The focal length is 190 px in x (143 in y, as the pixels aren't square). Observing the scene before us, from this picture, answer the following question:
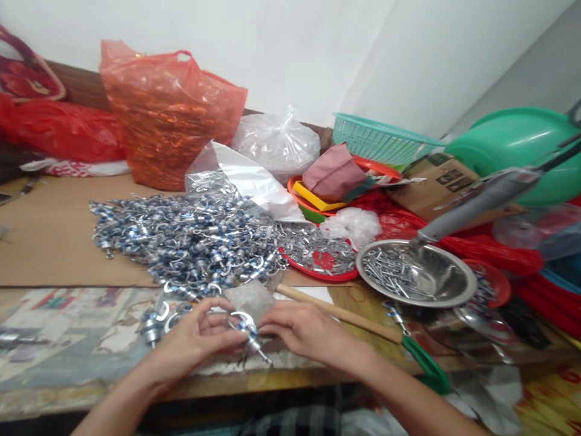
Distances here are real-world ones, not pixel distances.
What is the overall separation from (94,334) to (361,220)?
58.6cm

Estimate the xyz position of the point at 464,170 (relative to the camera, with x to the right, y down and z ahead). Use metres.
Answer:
(0.399, -0.147, 0.481)

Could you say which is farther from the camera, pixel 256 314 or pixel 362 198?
pixel 362 198

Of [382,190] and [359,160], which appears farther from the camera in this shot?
[382,190]

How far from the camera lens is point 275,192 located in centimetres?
54.1

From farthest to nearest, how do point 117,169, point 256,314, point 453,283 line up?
point 117,169 → point 453,283 → point 256,314

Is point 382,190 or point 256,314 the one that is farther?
point 382,190

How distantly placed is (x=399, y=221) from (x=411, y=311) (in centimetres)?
29.9

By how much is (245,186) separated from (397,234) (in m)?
0.443

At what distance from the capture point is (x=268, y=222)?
47.9 centimetres

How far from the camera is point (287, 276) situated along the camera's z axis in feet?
1.332

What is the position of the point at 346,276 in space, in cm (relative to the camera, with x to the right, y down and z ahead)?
(12.2, 17.4, 43.8)

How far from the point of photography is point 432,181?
513mm

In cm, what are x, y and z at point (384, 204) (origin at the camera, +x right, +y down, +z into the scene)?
(28.3, -5.5, 61.0)

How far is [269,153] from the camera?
517 mm

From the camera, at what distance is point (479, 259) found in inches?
20.28

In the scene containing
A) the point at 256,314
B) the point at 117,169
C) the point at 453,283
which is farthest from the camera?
the point at 117,169

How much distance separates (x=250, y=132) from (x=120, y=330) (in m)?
0.600

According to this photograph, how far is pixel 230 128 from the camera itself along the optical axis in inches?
19.47

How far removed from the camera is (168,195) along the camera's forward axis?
0.509 metres

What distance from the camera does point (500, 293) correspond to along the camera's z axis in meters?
0.490

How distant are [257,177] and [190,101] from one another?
9.93 inches

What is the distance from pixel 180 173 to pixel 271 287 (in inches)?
18.42
